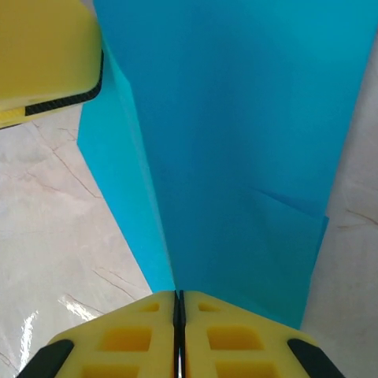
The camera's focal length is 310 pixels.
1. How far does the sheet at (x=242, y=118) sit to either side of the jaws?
right 18mm
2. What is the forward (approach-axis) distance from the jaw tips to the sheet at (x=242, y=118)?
22mm
